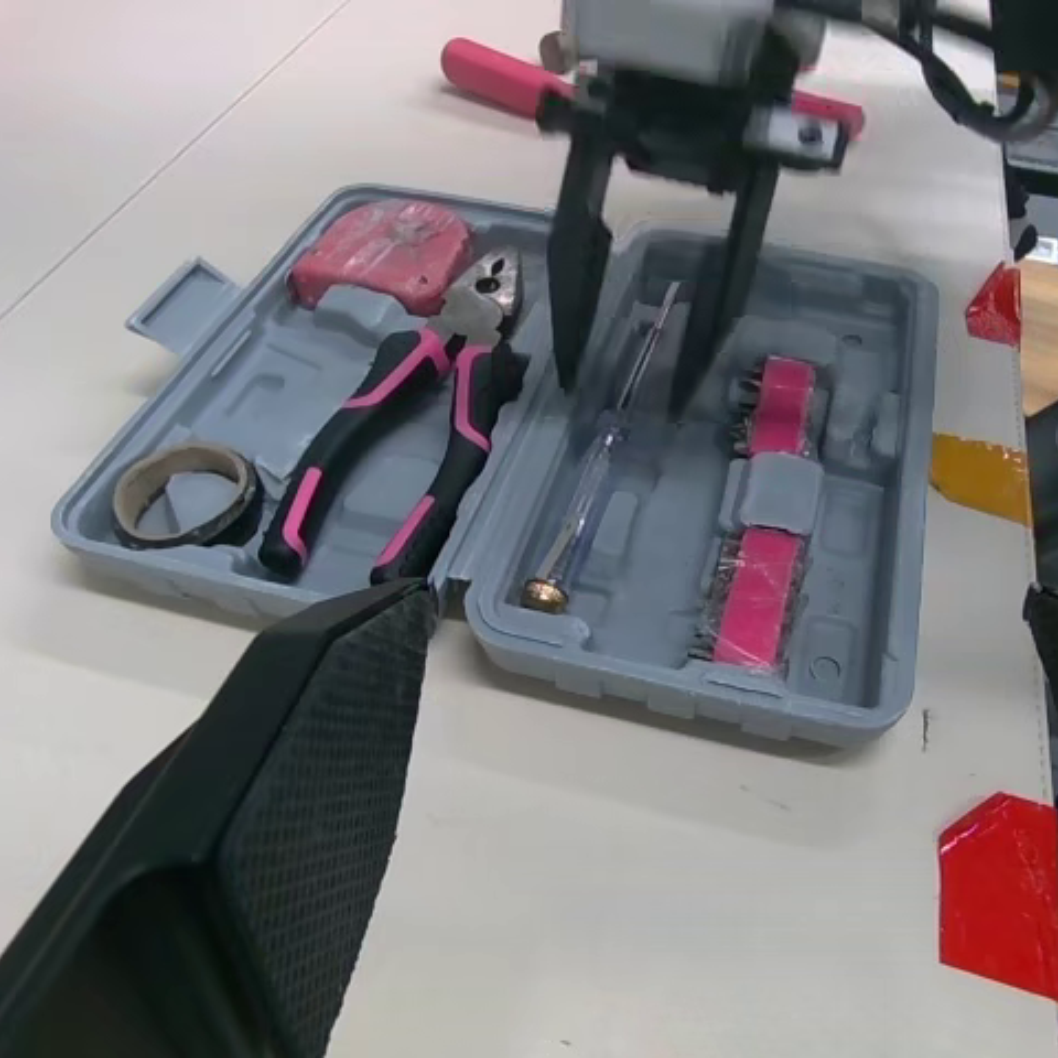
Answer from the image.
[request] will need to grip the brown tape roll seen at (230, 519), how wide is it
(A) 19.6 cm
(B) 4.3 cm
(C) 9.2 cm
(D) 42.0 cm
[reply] (B)
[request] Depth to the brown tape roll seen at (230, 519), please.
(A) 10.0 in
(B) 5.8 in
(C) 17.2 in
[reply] (A)
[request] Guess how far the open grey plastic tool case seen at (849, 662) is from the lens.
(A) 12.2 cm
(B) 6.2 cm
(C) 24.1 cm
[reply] (C)
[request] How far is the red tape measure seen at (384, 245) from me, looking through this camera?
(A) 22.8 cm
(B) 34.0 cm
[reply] (B)
